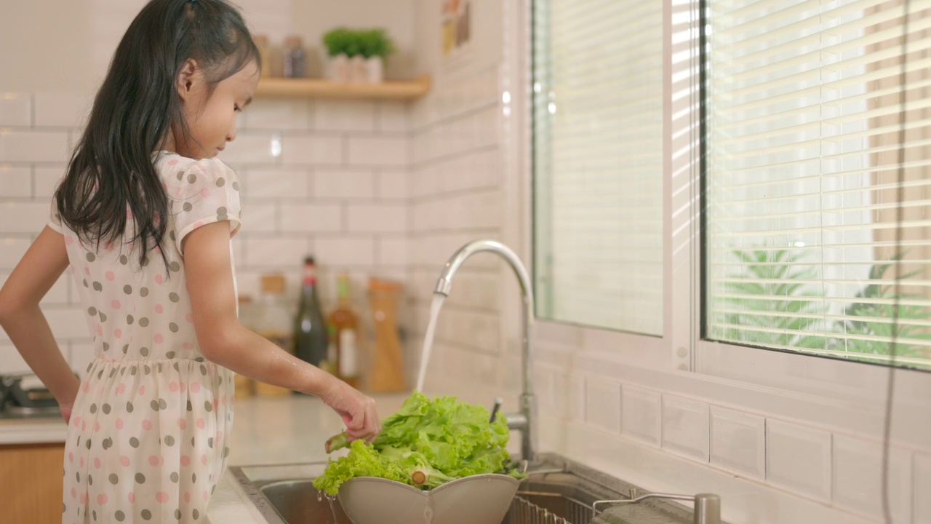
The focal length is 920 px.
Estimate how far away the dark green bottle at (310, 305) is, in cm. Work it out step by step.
Opposite edges: (310, 255), (310, 363)
Actual size ≈ 26.1 cm
Size in the image = 363 − 255 = 108 px
Depth = focal length × actual size / size in the image = 920 × 26.1 / 108 = 222.3 cm
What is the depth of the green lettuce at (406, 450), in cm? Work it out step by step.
Opposite edges: (313, 485), (524, 471)
Actual size ≈ 26.2 cm
Size in the image = √((524 − 313)² + (485 − 471)²) = 211 px
Depth = focal length × actual size / size in the image = 920 × 26.2 / 211 = 114.2 cm
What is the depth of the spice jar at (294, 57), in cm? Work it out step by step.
Opposite edges: (295, 36), (294, 78)
Actual size ≈ 10.1 cm
Size in the image = √((295 − 294)² + (78 − 36)²) = 42 px
Depth = focal length × actual size / size in the image = 920 × 10.1 / 42 = 221.2 cm
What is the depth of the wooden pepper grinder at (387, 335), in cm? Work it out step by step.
Opposite edges: (386, 279), (388, 392)
Actual size ≈ 27.8 cm
Size in the image = √((388 − 386)² + (392 − 279)²) = 113 px
Depth = focal length × actual size / size in the image = 920 × 27.8 / 113 = 226.3 cm
